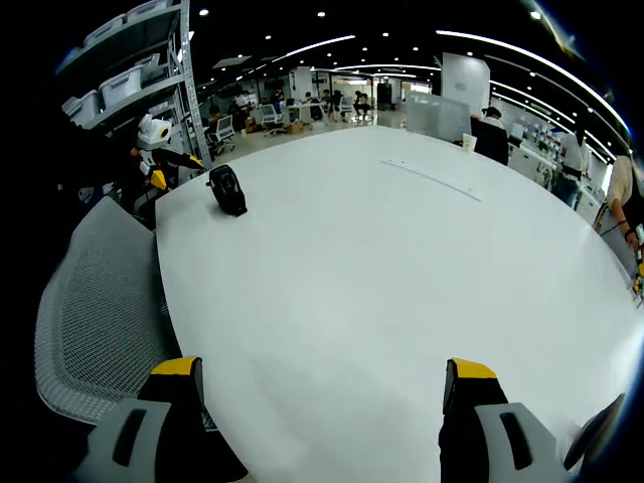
### farther from camera: the spot at pixel (432, 215) or the spot at pixel (366, 260)? Answer in a sentence.
The spot at pixel (432, 215) sits farther back.

### Could you estimate how far the tape measure seen at (226, 188) is from the camera? Tell me briefly.
34.8 centimeters, roughly.

### How far is the spot at pixel (330, 122) from me, looking through this camera? Tell me briefly.
Roughly 437.6 centimeters from the viewpoint.

### Which is further into the scene, the spot at pixel (259, 95) or the spot at pixel (294, 350)? Answer in a sentence.
The spot at pixel (259, 95) is the farther one.

### What distance separates the spot at pixel (365, 215) from the camera? Tell me briefly.
Somewhere near 34.6 centimeters.

### Judge whether the spot at pixel (202, 214) lies more than 90 centimeters away from the camera. Answer yes or no.
No

